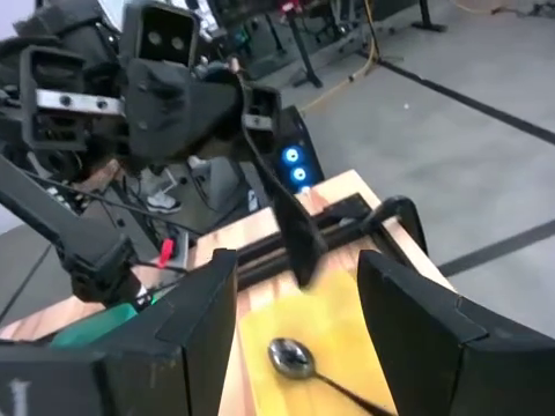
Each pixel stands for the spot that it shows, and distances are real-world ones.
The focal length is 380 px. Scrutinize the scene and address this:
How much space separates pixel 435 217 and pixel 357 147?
0.962 m

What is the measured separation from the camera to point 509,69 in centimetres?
254.6

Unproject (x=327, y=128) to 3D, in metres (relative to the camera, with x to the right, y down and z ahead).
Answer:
(0.397, -0.627, 2.989)

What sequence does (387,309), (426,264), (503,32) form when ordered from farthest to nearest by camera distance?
(503,32), (426,264), (387,309)

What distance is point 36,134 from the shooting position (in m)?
0.211

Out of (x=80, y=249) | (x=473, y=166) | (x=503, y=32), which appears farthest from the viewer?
(x=503, y=32)

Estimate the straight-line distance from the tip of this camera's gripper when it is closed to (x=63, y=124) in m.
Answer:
0.195

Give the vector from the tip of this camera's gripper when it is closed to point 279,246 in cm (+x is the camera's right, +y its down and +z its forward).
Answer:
(-0.6, 4.0, 46.1)

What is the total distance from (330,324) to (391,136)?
2236 millimetres

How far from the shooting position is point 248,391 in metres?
0.402

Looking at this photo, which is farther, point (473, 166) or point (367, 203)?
point (473, 166)

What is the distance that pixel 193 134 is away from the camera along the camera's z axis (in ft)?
0.731

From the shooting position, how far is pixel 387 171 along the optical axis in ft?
7.079

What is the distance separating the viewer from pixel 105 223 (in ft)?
1.701

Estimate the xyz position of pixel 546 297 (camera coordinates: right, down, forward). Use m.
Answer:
(0.856, 0.285, 1.205)

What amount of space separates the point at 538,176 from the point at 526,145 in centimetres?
27.3

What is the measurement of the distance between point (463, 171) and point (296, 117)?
89.0 centimetres

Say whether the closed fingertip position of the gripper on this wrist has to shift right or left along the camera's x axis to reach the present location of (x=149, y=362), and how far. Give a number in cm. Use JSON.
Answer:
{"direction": "left", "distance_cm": 2.4}

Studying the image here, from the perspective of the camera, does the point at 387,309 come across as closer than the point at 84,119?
Yes

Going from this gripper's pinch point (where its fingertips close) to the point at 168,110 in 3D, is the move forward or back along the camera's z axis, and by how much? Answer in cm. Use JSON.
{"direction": "forward", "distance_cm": 12.2}

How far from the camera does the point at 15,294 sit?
2909mm

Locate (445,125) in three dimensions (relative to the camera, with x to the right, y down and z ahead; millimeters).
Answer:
(1028, -506, 2310)

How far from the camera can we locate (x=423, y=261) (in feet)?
1.416

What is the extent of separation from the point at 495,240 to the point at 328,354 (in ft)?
4.360

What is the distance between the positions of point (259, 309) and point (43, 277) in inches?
124.29

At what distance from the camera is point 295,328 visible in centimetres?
42.9

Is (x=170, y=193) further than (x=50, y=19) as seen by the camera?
Yes
